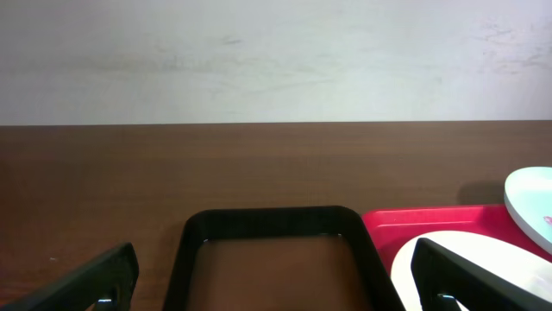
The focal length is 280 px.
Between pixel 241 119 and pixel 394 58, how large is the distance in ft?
1.180

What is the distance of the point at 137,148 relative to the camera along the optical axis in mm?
529

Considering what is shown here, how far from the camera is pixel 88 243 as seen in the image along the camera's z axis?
1.042ft

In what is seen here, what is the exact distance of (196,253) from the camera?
0.304 metres

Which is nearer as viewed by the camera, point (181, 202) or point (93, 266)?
point (93, 266)

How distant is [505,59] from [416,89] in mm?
199

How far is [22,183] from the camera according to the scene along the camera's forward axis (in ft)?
1.395

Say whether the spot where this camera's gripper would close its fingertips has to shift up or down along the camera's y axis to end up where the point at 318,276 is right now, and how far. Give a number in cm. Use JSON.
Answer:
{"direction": "down", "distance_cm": 8.8}

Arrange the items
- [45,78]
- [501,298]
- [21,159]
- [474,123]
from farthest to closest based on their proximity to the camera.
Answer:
1. [474,123]
2. [45,78]
3. [21,159]
4. [501,298]

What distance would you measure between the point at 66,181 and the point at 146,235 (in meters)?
0.206

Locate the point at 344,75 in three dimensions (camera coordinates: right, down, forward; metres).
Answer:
(0.147, -0.175, 0.608)

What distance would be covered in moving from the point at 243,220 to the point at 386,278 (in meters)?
0.156

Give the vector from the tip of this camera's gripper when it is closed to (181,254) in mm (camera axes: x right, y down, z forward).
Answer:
(-88, 58, 165)

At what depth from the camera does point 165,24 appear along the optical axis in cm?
54.3

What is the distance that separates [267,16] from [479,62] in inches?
18.57

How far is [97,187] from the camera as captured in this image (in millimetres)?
420

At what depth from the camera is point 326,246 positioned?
0.317m

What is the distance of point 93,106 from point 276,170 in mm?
448

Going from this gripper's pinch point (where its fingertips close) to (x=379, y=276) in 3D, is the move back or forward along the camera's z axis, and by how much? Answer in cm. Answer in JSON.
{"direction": "forward", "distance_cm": 15.6}

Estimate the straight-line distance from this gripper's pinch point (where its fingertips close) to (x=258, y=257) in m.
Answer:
0.222

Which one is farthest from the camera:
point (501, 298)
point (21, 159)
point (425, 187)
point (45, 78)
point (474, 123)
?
point (474, 123)

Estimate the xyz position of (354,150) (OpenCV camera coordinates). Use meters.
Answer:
(0.147, -0.011, 0.533)

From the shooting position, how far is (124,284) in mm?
87

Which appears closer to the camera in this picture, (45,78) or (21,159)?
(21,159)

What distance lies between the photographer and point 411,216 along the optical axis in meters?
0.354

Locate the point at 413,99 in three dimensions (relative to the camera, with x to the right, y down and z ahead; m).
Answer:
(0.315, -0.130, 0.642)

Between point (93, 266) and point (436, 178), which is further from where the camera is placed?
point (436, 178)
